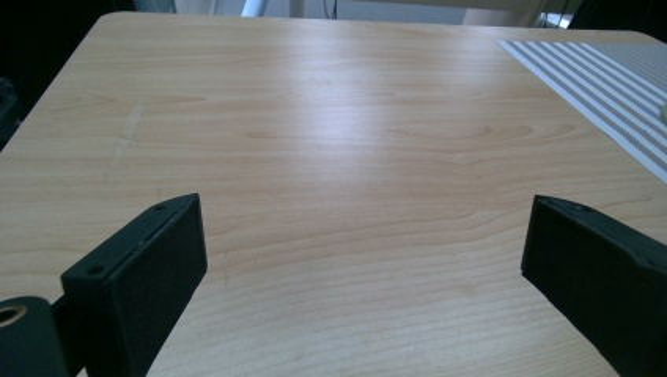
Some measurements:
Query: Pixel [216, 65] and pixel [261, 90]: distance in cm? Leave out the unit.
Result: 6.3
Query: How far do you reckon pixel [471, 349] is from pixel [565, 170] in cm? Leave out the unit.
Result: 18.9
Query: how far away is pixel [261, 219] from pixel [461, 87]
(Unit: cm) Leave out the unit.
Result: 26.4
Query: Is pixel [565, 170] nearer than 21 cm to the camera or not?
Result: No
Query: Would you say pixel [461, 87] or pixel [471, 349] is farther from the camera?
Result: pixel [461, 87]
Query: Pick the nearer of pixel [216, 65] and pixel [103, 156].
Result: pixel [103, 156]
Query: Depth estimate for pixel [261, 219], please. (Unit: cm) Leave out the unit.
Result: 21.1
